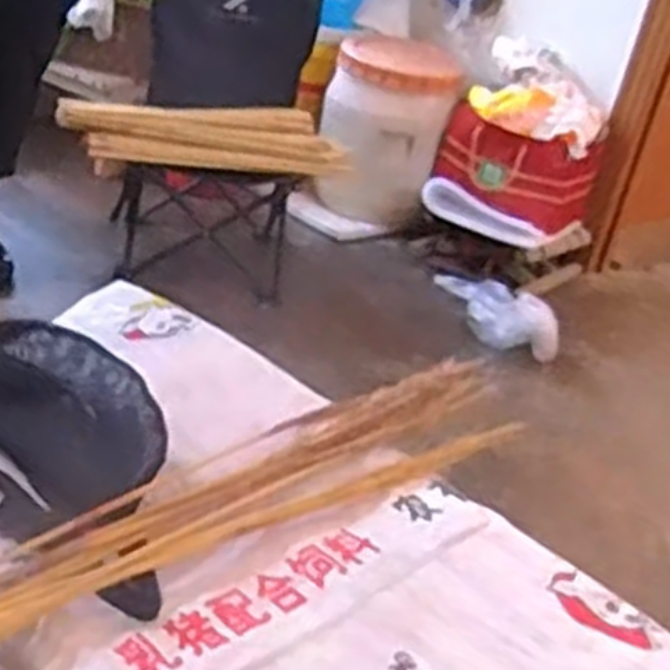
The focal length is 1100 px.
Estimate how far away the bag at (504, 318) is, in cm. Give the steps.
Opposite edges: (432, 279), (559, 324)
Physical span ≈ 22.9 cm
Span in the image = √((559 − 432)² + (324 − 279)²) = 135 px
Distance from the camera = focal length × physical span / span in the image = 1100 × 22.9 / 135 = 186.6 cm
